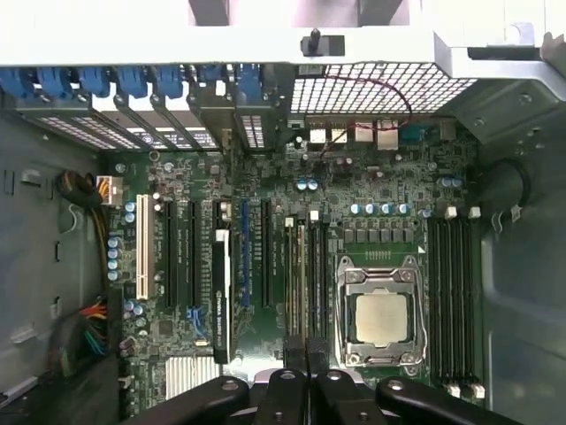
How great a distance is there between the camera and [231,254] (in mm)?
233

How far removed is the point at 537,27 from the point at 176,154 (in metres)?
0.257

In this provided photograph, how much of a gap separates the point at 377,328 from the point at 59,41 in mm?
283

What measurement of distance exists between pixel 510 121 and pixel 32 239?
310 mm

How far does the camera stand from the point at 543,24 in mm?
172

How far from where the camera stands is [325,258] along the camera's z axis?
29.8cm

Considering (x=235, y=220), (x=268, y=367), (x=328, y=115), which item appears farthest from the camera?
(x=268, y=367)

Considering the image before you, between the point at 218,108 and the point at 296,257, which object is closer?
the point at 218,108

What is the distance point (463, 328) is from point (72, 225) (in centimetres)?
32.6

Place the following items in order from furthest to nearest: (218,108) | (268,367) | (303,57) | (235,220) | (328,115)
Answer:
(268,367), (328,115), (235,220), (218,108), (303,57)

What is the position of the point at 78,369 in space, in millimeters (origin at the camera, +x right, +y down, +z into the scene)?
(-138, 103, 236)

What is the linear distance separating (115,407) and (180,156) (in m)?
0.206

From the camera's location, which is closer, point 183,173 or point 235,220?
point 235,220

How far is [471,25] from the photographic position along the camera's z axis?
0.172 meters

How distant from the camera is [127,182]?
300 mm

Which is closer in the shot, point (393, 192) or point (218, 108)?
point (218, 108)

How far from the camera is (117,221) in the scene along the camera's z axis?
29.8 centimetres

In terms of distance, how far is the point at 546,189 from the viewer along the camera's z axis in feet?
0.756

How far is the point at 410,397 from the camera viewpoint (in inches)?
3.71

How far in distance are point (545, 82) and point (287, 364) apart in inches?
7.15

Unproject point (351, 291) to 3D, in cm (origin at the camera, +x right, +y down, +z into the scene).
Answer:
(5.9, 6.2, 29.4)

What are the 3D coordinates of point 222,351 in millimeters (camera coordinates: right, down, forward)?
(-39, 88, 230)

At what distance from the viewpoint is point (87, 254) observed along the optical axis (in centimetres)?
27.9
